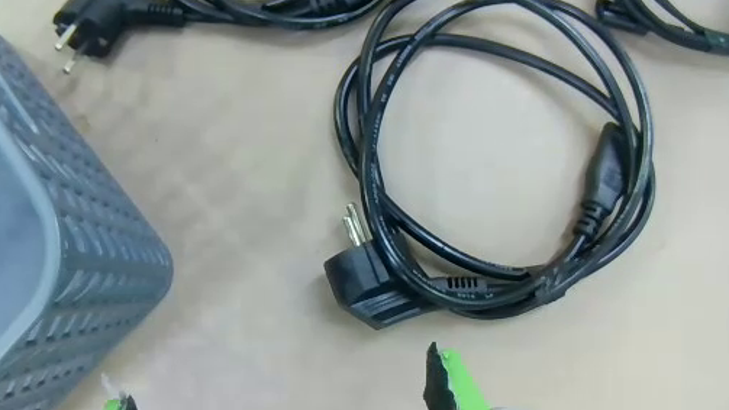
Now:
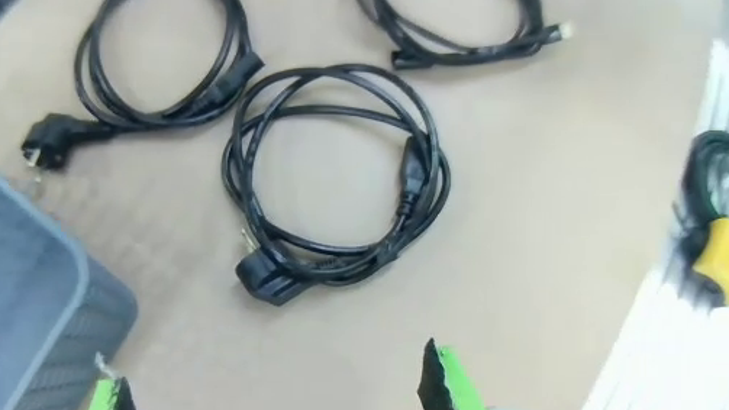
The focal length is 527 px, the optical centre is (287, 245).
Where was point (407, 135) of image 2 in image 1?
[609, 120]
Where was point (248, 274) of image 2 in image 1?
[344, 278]
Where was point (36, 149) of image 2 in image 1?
[71, 26]
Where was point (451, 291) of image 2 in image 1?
[611, 358]
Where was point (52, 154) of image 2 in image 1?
[95, 35]
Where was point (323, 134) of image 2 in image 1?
[494, 85]
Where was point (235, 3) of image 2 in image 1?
out of view
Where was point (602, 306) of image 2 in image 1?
out of view
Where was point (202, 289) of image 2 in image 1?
[270, 273]
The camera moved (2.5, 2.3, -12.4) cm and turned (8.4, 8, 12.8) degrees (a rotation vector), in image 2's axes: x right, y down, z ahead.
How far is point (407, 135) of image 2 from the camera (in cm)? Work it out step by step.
Same point in image 1: (609, 120)
Lens distortion: too large to triangulate
Estimated depth ≈ 38.4 cm
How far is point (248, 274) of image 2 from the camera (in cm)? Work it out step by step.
Same point in image 1: (344, 278)
Lens distortion: small
Without the rotation = (344, 278) rotated by (-8.4, -8, -12.8) degrees = (286, 350)
Disparity in y = 350 - 274 = 76 px
Pixels from centre = 350 - 245 = 105 px
Depth = (focal length × move down - pixels from centre × move ahead) / disparity = (527 × 2.3 - 105 × (-12.4)) / 76 = (1212.1 - (-1302)) / 76 = 2514.1 / 76 = 33.1 cm
